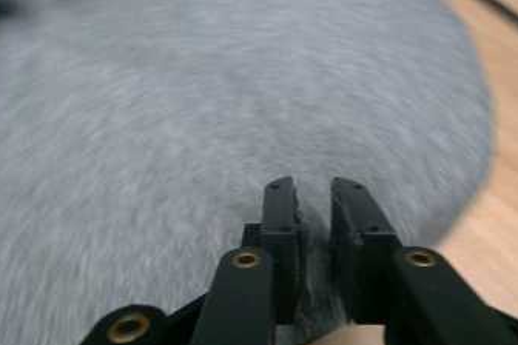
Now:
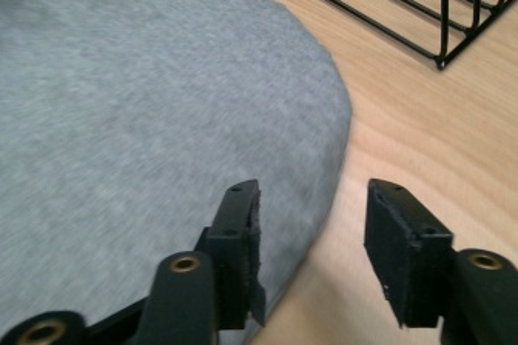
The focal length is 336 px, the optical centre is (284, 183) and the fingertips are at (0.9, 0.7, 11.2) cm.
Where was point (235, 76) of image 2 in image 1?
[366, 72]
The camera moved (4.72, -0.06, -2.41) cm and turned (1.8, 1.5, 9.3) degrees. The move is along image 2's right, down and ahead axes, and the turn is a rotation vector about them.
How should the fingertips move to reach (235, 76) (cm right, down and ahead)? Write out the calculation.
Same point in image 1: (366, 72)
Lens distortion: small
Without the rotation = (366, 72) rotated by (-1.8, -1.5, -9.3) degrees = (338, 73)
Parallax in x = 338 − 235 = 103 px
Pixels from centre = 338 − 284 = 54 px
Depth = (focal length × move right − pixels from centre × move ahead) / parallax = (336 × 4.72 − 54 × (-2.41)) / 103 = (1585.92 − (-130.14)) / 103 = 1716.06 / 103 = 16.7 cm
Right of the camera = (x − centre x) × depth / focal length = (235 − 284) × 16.7 / 336 = -2.4 cm
Down from the camera = (y − centre y) × depth / focal length = (76 − 183) × 16.7 / 336 = -5.3 cm
Offset = (right, down, depth) − fingertips = (-2.4, -5.3, 16.7) − (0.9, 0.7, 11.2) = (-3.3, -6.0, 5.5) cm
Between the fingers? no
